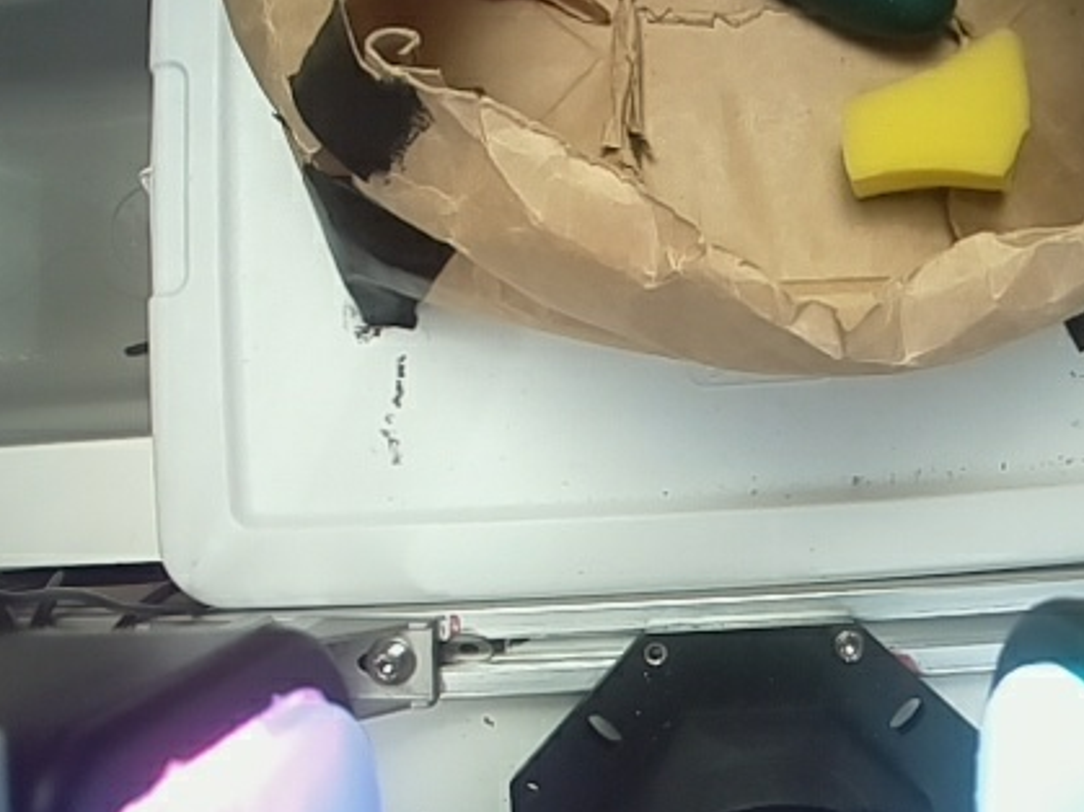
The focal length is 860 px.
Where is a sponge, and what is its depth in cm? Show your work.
Position in the image: (948, 128)
Opposite edges: (844, 118), (1028, 108)
Apparent size = sqrt((1028 - 844)^2 + (118 - 108)^2) = 184 px
Real size: about 5.1 cm
Depth = focal length * real size / apparent size = 860 * 5.1 / 184 = 23.8 cm
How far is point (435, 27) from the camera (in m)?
0.286
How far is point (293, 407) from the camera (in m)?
0.283
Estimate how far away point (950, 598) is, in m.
0.273
